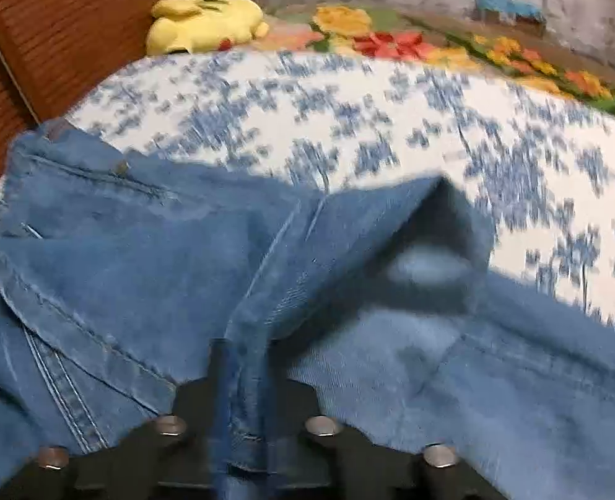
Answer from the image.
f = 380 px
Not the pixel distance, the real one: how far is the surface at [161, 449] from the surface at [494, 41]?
139.4 cm
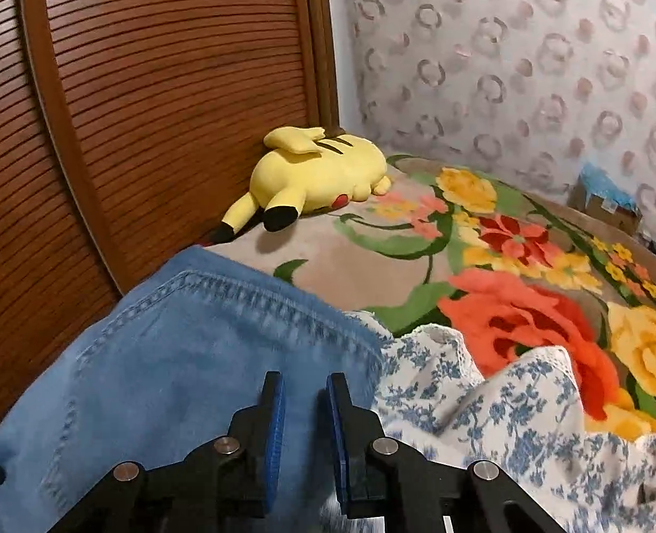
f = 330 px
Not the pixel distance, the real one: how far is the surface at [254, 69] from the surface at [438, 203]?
56.6 cm
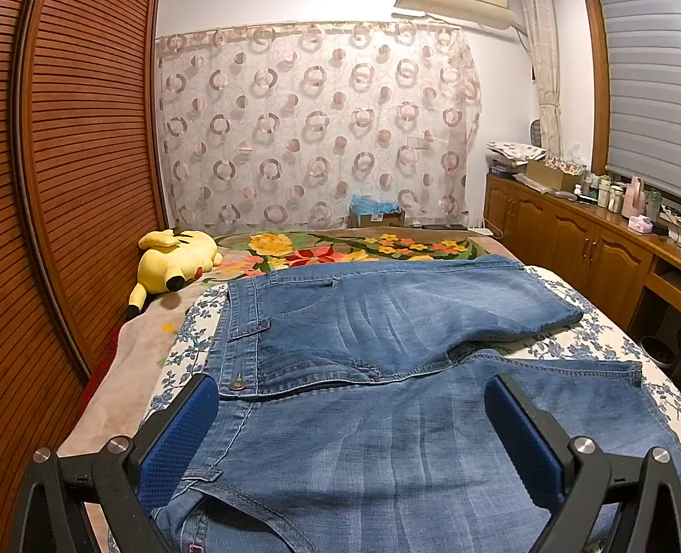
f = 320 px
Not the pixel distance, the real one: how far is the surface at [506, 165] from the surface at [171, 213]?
234.4 cm
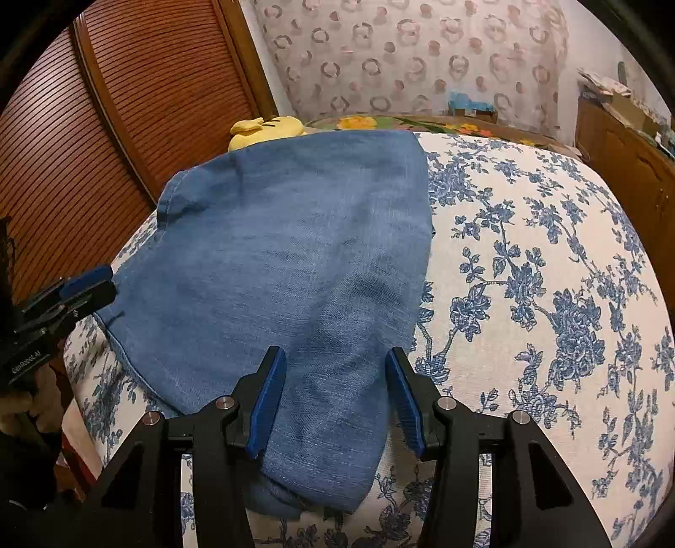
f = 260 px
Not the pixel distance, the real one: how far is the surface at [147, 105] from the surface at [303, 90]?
146.6 cm
